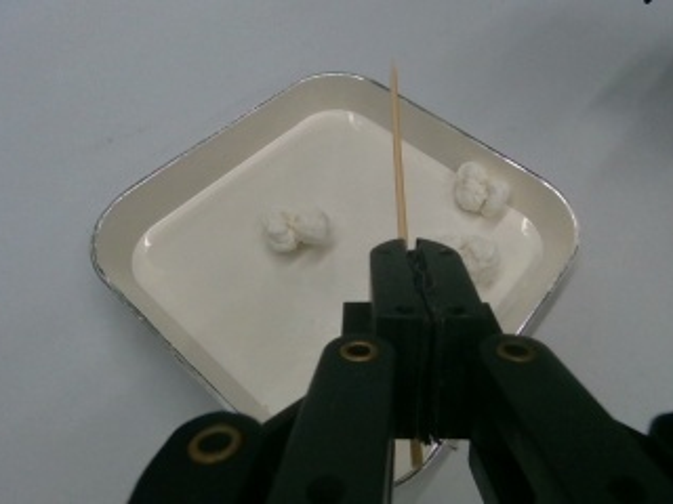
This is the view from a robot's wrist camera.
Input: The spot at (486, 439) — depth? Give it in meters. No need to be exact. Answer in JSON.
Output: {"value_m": 0.07}
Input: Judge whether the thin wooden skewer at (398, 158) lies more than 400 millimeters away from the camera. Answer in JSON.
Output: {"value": false}
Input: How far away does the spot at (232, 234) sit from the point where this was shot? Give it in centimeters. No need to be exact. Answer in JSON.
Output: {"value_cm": 20}
